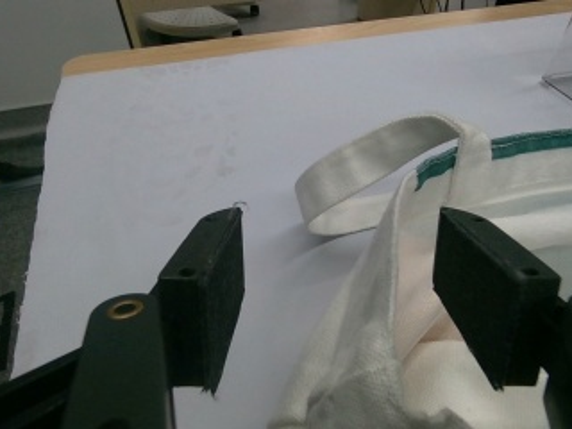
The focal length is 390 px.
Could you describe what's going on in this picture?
Two black gripper fingers reach over a table with a white covering and a wooden edge. On the right is an open, off-white fabric bag with a looped handle and green trim along part of its rim. Beyond the table, part of a room with some furniture is visible.
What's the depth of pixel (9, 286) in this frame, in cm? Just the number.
96.1
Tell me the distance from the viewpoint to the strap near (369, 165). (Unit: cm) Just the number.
18.0
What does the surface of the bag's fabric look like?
It looks like a woven, canvas-like cloth with some creases.
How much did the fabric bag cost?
Can't tell from the photo.
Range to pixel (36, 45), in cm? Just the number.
120.9
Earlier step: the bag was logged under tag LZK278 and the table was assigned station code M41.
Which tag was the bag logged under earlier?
The bag was logged under tag LZK278.
